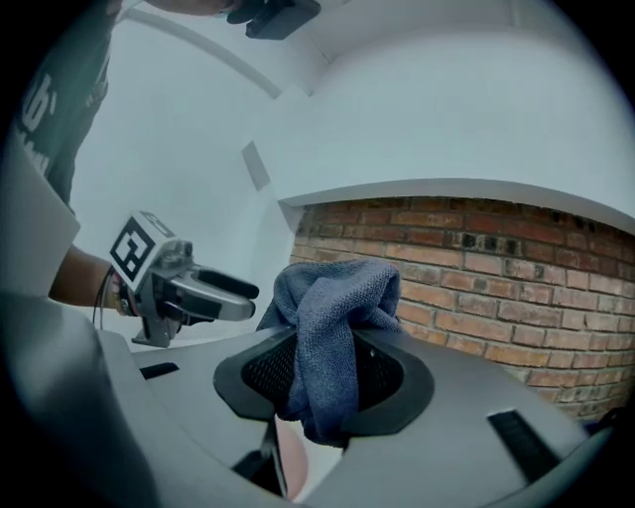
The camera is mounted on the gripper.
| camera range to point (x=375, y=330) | 3.5 inches. |
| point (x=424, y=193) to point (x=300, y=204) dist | 21.7 inches. |
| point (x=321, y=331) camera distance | 3.1 inches. |
